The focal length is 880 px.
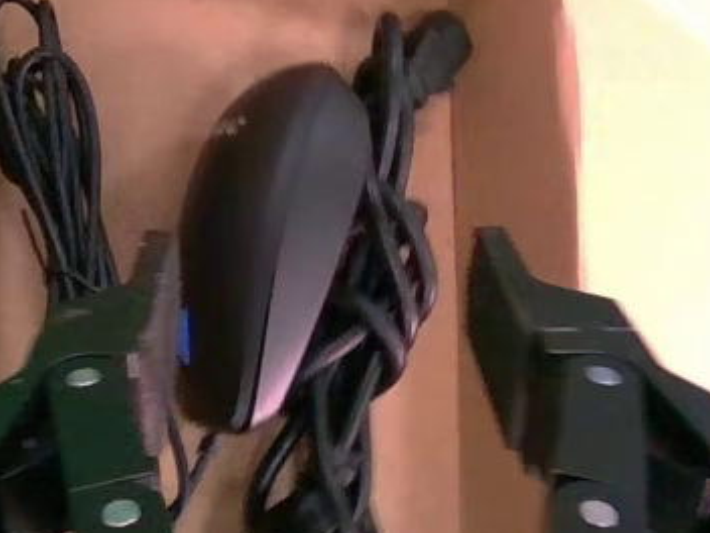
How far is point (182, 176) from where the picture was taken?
258 mm

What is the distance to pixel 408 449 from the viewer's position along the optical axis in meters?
0.291

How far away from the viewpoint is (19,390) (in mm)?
112

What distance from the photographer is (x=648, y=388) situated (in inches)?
4.83

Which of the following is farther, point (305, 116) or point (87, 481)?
point (305, 116)

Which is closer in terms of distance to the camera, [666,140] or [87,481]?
[87,481]

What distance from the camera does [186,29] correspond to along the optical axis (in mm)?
265

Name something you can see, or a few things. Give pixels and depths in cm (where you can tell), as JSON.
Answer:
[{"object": "bundled power cord", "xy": [386, 340]}, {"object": "mouse", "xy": [271, 241], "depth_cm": 22.2}]

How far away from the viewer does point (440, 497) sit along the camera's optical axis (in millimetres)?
296

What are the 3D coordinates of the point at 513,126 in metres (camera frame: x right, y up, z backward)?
(0.051, 0.046, -0.291)

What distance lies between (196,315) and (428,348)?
98mm

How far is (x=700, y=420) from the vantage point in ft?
0.378

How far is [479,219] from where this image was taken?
0.989 feet

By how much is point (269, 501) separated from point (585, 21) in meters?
0.231

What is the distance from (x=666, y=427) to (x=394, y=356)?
14.4cm

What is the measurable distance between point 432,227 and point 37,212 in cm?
13.6

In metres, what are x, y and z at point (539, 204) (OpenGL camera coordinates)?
(0.057, 0.019, -0.281)

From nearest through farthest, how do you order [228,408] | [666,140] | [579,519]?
1. [579,519]
2. [228,408]
3. [666,140]
